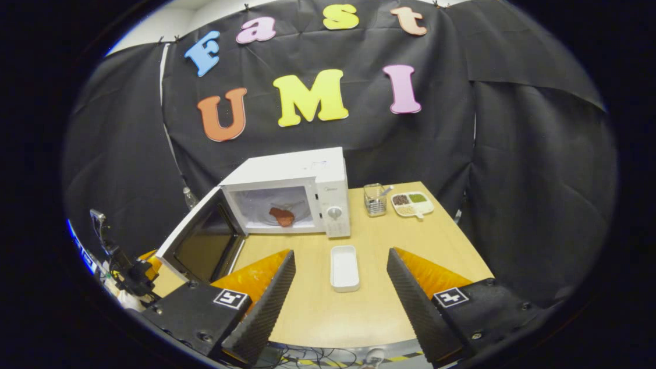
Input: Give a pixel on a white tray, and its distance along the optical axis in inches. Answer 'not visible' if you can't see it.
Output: <344, 267>, 18.7 inches
